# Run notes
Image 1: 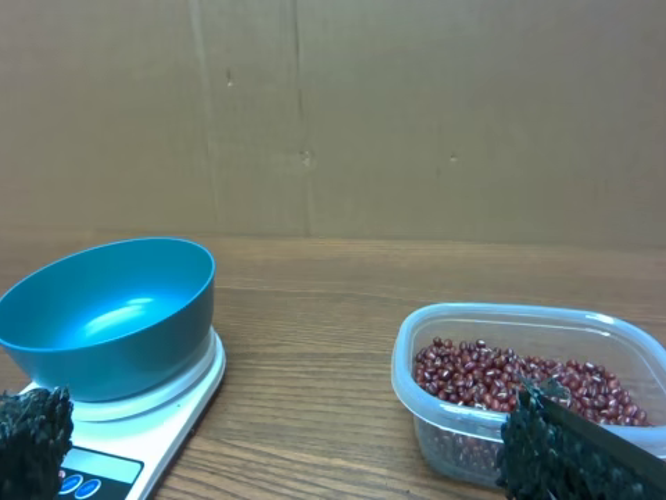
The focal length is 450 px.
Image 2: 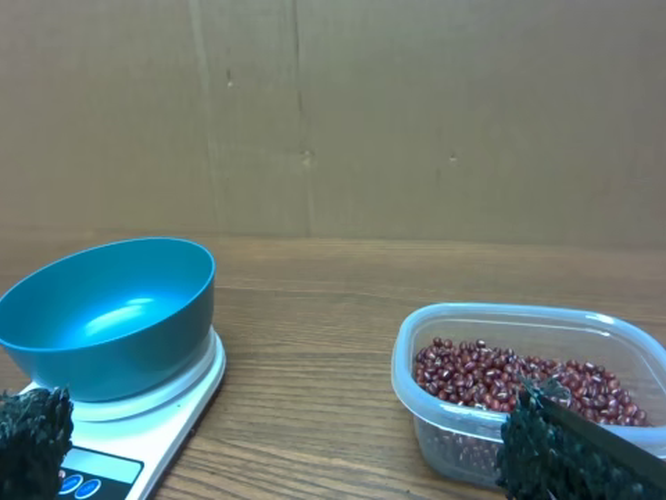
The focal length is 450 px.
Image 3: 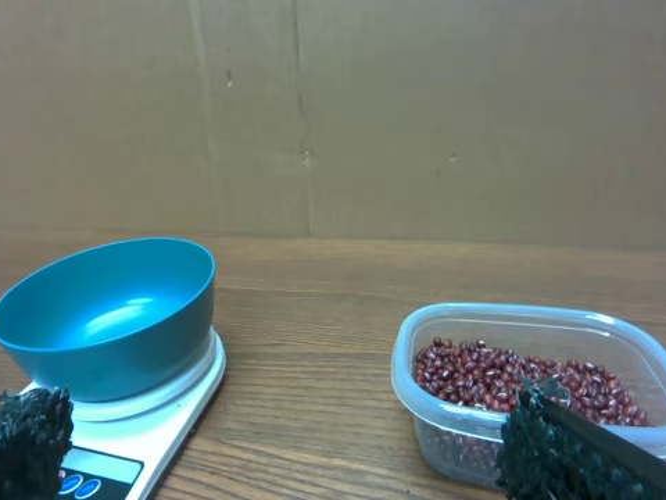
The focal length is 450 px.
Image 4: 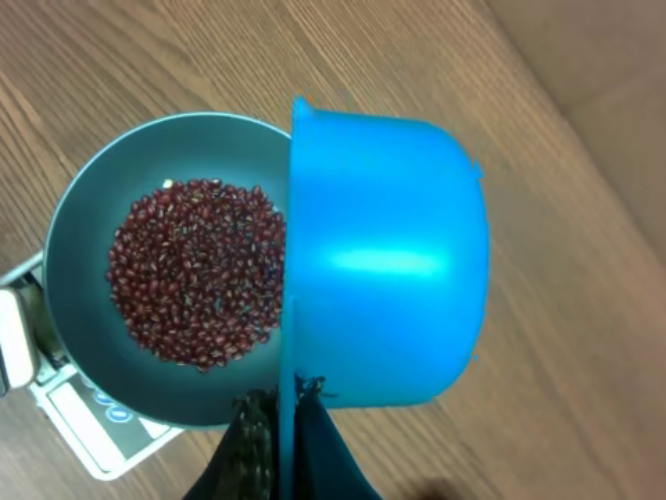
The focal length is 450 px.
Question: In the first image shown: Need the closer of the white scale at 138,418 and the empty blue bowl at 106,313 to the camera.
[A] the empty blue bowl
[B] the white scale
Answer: B

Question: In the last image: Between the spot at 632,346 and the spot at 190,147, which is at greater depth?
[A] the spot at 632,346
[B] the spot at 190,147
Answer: A

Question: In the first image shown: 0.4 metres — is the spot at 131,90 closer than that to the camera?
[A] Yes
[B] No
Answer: B

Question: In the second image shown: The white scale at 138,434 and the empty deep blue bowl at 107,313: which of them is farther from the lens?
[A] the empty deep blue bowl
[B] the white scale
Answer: A

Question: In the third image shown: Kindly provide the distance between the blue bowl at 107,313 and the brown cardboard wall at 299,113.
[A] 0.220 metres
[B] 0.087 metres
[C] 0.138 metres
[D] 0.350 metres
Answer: D

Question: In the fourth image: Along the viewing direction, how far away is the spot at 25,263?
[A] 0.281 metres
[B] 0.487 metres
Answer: A

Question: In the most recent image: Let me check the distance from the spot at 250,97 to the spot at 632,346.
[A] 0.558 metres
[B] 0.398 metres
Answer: B

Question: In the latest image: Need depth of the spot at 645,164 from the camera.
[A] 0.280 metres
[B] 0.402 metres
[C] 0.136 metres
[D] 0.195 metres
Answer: B

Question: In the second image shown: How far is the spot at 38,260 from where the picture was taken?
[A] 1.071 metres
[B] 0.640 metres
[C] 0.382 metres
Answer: B

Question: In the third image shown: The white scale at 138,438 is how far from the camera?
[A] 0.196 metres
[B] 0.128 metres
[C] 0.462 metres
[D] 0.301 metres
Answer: D

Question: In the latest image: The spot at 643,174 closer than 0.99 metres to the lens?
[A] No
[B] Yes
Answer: B

